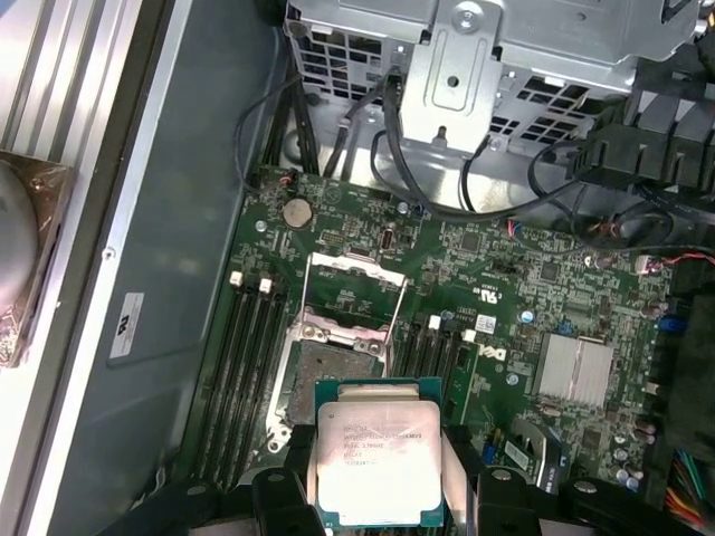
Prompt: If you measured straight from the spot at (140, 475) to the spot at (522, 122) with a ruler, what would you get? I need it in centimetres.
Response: 32.9

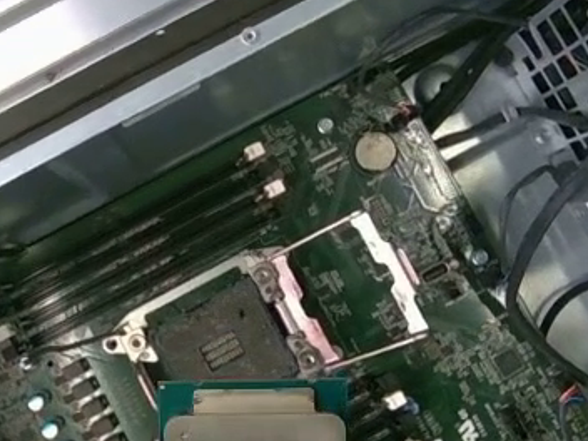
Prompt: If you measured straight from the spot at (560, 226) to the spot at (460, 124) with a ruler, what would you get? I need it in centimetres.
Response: 7.4

